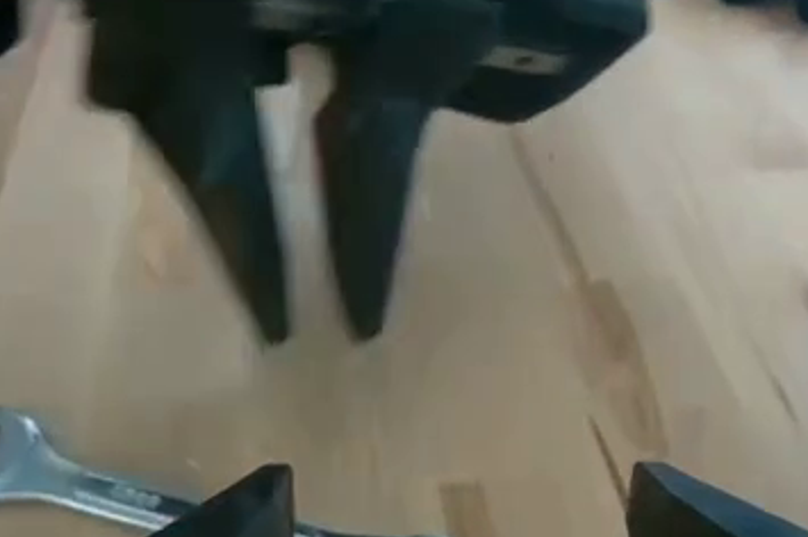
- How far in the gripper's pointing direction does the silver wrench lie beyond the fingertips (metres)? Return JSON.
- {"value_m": 0.069}
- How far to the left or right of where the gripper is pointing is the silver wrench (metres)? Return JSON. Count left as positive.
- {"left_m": 0.110}
